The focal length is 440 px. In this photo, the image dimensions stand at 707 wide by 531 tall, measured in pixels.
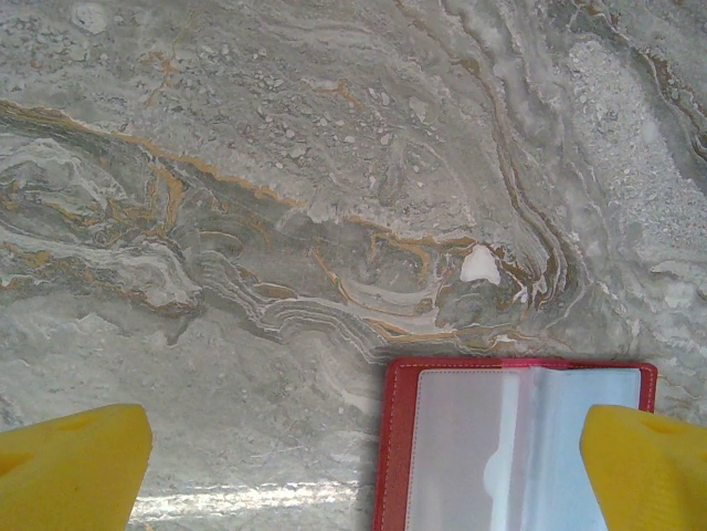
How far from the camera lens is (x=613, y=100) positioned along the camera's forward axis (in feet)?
0.73

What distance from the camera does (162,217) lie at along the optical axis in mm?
158

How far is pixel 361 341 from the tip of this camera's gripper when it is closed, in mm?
91

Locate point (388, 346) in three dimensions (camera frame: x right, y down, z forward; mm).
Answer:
(13, 35, 188)

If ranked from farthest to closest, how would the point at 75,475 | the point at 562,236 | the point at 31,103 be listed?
the point at 562,236, the point at 31,103, the point at 75,475

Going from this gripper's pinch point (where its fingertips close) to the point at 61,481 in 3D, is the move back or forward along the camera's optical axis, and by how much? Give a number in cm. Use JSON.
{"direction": "back", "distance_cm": 2.5}

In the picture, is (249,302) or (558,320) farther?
(558,320)

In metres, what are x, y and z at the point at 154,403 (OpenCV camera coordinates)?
(-0.076, 0.051, 0.159)

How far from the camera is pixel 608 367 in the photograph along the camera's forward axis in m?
0.22

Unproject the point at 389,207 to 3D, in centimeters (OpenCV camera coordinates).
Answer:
(1.3, -2.5, 18.5)

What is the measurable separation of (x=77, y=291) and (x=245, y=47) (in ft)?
0.36

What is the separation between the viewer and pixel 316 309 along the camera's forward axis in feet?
0.58

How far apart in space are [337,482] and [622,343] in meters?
0.17

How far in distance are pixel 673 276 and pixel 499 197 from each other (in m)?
0.12

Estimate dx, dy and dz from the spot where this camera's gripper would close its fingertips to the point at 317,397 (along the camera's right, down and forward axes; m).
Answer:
(-0.018, 0.019, 0.086)

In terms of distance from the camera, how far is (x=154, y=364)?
0.519 feet

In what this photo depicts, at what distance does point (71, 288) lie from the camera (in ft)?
0.49

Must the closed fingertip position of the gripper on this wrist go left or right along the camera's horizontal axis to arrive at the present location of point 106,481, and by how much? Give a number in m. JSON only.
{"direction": "left", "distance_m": 0.048}

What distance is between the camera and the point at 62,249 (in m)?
0.15

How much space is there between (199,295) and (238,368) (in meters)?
0.03

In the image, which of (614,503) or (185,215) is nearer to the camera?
(614,503)

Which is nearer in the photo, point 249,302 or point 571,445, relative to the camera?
point 249,302

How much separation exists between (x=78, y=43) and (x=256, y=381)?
136 millimetres

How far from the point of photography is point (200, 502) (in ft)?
0.54

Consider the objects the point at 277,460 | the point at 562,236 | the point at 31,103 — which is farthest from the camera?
the point at 562,236

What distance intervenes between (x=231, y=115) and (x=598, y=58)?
185 millimetres

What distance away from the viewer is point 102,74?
0.15m
